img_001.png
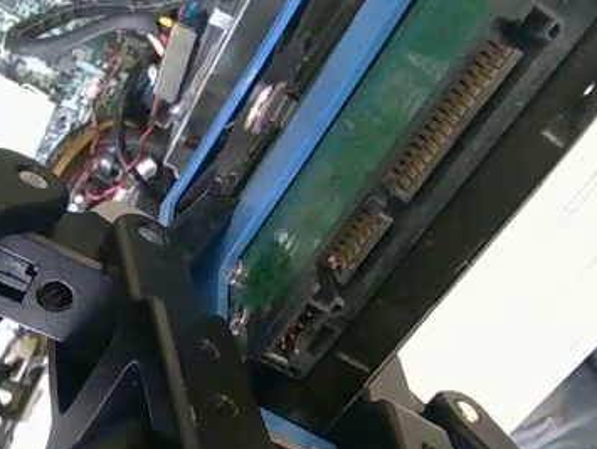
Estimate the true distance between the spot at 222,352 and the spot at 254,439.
16 millimeters

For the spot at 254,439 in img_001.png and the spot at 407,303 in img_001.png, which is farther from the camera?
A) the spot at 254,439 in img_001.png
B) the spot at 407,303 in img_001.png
B

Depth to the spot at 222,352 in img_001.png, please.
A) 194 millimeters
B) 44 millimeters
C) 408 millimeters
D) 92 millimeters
D

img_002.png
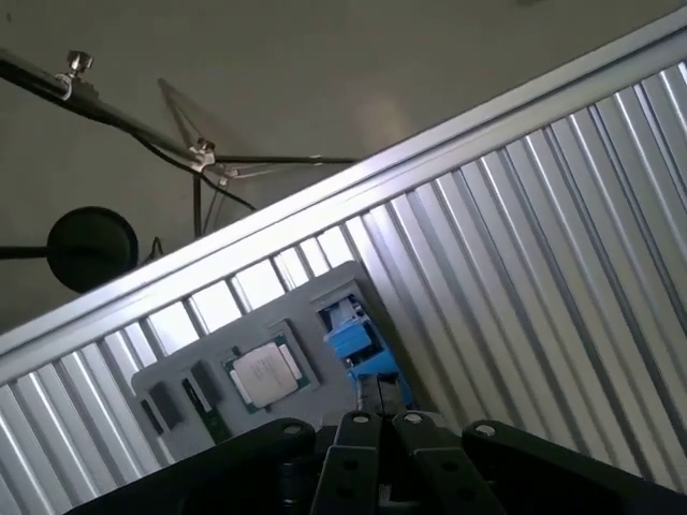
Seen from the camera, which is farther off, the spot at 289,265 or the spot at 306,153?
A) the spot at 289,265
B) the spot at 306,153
B

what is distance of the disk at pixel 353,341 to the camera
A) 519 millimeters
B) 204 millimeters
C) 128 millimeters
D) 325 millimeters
B

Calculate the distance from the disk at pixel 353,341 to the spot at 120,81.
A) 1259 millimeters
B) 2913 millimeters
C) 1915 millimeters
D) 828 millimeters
A

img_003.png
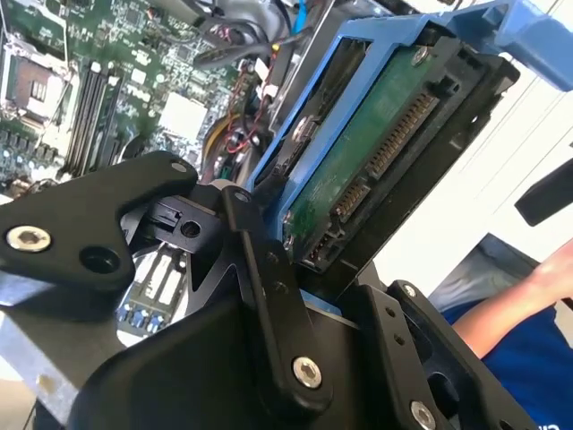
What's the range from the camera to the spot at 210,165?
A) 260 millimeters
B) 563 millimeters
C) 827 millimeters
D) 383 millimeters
D

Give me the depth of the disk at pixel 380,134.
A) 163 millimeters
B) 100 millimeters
B

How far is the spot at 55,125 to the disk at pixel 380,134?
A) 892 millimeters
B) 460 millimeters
B

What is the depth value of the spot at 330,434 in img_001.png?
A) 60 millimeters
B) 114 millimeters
B

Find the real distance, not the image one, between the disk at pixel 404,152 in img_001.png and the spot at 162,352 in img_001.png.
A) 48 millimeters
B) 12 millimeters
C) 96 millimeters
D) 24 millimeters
A

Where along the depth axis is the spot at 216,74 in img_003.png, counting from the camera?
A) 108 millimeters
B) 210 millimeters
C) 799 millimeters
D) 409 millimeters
D

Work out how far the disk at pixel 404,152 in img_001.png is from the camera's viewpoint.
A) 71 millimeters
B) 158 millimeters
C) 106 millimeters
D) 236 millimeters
C

